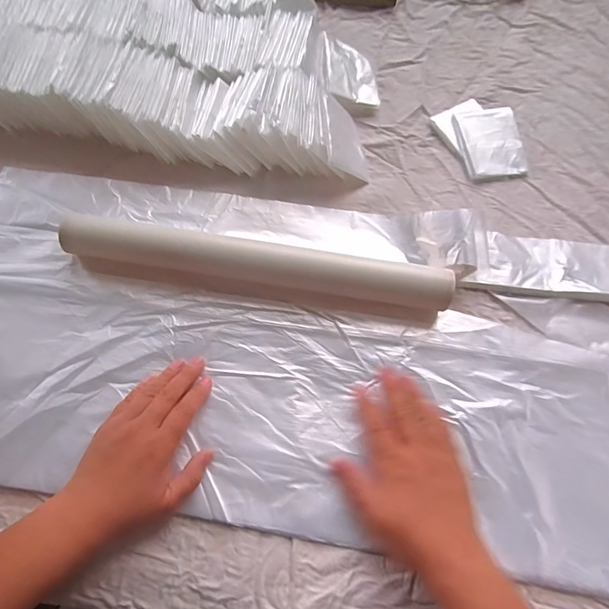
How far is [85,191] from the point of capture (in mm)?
419

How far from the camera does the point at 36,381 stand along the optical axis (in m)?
0.343

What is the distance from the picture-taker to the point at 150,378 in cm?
35.0

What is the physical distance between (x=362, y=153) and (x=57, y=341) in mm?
369

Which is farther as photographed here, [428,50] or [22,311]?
[428,50]

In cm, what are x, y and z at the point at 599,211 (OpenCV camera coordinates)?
(30.6, -9.7, 47.1)

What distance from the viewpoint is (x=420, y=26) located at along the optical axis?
0.560m

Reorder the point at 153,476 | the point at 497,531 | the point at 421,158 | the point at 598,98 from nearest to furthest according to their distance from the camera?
the point at 153,476 < the point at 497,531 < the point at 421,158 < the point at 598,98

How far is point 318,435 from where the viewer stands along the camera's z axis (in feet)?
1.168

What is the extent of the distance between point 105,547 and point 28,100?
1.426 feet

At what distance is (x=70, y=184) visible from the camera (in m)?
0.421

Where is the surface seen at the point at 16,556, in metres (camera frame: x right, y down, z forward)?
(-0.195, 0.171, 0.257)

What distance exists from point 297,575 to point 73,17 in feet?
1.953

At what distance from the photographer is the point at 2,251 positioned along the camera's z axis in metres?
0.382

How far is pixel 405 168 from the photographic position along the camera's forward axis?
475mm

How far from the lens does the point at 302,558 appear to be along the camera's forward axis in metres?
0.322

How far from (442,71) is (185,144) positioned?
32.9 centimetres

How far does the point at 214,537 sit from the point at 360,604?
122 millimetres

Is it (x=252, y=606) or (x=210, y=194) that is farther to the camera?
(x=210, y=194)

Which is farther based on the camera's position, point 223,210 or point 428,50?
point 428,50

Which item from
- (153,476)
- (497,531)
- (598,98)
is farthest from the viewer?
(598,98)

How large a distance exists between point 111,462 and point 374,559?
21.8 centimetres

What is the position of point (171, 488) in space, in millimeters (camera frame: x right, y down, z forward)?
(-104, 143, 308)
